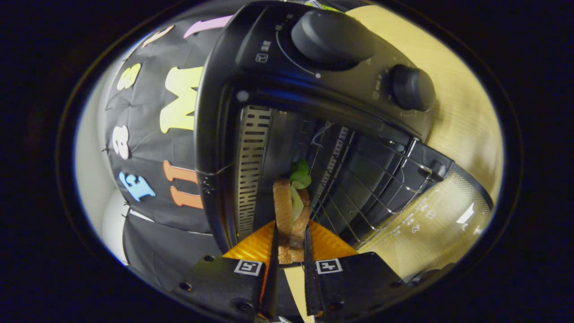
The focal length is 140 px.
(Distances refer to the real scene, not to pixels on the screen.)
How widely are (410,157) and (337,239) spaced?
0.10 m

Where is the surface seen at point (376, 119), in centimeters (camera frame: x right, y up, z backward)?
(4.8, 2.9, -6.7)

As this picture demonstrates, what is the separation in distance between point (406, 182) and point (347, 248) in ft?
0.26

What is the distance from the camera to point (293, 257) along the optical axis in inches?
4.21

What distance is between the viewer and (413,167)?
0.09 meters

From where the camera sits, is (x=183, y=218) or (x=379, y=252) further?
(x=183, y=218)

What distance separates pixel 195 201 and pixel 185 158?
25.4cm

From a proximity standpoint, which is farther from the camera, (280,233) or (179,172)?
(179,172)

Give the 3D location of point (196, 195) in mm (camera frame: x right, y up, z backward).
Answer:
(-463, -179, -577)

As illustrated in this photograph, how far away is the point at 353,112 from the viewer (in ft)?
0.21

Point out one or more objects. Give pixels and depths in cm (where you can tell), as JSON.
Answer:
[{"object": "pale wood table", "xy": [462, 107]}, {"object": "square black-and-white marker tag", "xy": [248, 267], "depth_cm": 5.4}, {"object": "sandwich", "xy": [291, 215]}, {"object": "wire rack", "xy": [381, 179]}, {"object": "slotted metal wall", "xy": [251, 166]}, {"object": "oven", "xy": [251, 103]}]

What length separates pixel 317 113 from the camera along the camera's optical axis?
0.214ft

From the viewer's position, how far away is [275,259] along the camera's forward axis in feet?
0.23

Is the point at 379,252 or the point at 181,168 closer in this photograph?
the point at 379,252

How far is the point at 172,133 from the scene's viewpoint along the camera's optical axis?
463 mm

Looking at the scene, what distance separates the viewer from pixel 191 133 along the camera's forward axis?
0.48m

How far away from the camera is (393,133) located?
0.250ft

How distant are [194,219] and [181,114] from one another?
0.64m
